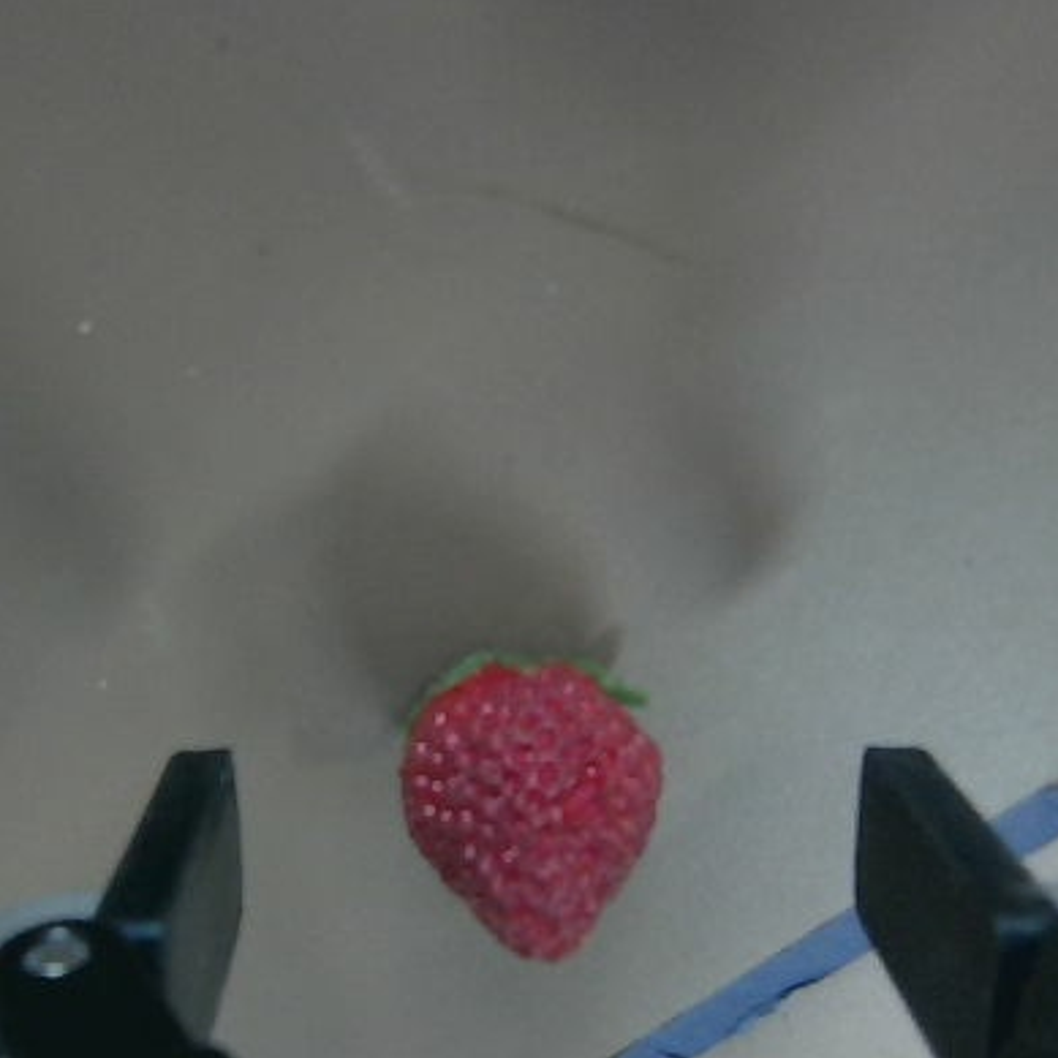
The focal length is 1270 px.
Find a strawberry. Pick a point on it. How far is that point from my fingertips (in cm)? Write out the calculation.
Where the fingertips would meet: pixel (545, 800), depth ~ 15.9 cm
Strawberry: pixel (531, 773), depth ~ 14.2 cm
Ahead = object depth - fingertip depth = 14.2 - 15.9 = -1.7 cm
Right of the fingertips ~ -0.3 cm
Down from the fingertips ~ -0.7 cm
Total distance = sqrt(ahead**2 + right**2 + down**2) = sqrt((-1.7)**2 + (-0.3)**2 + (-0.7)**2) = 1.9 cm
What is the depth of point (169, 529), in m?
0.15
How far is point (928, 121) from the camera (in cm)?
12.7
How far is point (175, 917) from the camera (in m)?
0.12
